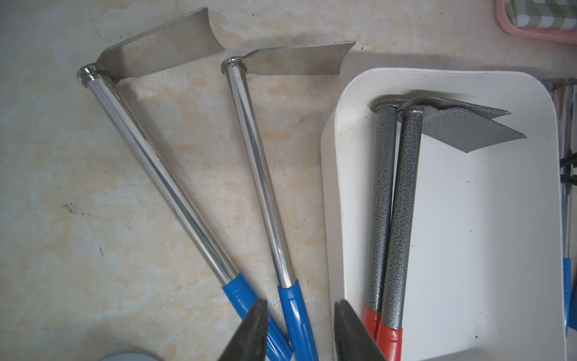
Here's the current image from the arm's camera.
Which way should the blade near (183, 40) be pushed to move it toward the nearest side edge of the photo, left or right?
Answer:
left
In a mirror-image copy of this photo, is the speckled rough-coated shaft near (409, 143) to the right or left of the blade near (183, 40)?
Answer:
left
